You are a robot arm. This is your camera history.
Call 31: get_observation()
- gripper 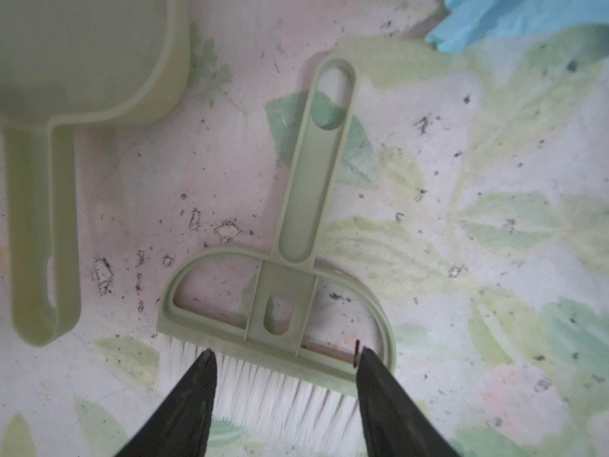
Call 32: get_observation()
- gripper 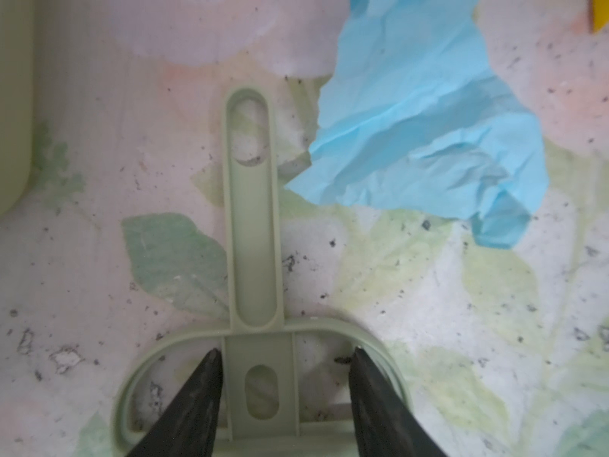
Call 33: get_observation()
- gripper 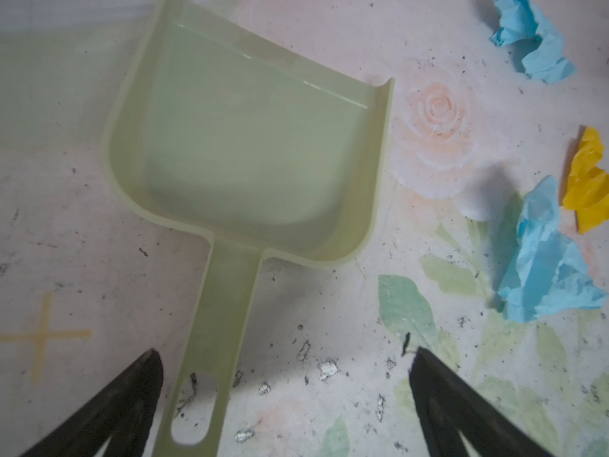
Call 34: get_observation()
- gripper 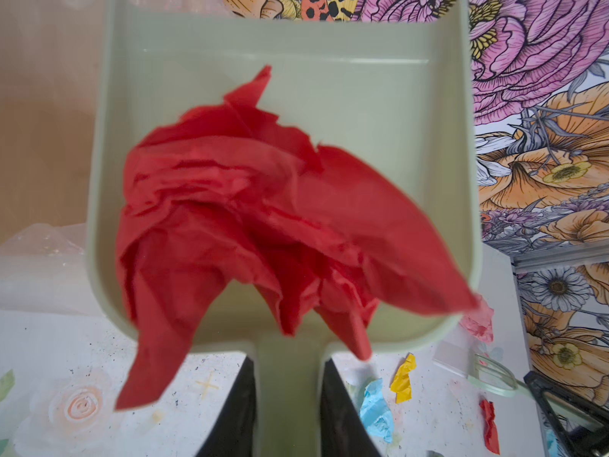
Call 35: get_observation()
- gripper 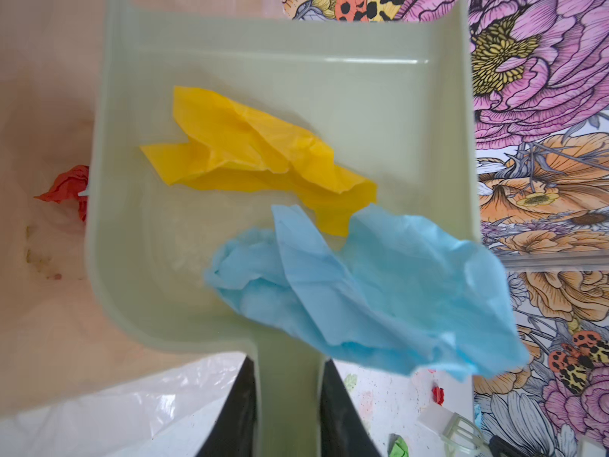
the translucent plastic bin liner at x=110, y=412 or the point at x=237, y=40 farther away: The translucent plastic bin liner at x=110, y=412
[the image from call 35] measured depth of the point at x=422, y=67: 11.4 centimeters
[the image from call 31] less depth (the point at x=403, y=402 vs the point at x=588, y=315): The point at x=403, y=402
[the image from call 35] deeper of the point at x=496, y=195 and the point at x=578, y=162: The point at x=496, y=195
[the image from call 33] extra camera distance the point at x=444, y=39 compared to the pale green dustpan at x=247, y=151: 5.8 centimeters
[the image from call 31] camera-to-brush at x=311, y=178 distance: 10.8 centimeters
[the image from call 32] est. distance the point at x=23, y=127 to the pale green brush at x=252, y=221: 8.0 centimeters
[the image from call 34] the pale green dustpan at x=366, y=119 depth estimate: 10.6 centimeters
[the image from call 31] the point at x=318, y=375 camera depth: 11.8 centimeters
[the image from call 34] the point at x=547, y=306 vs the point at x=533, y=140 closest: The point at x=533, y=140
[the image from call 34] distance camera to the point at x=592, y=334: 70.3 centimeters
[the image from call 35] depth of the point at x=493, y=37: 31.2 centimeters
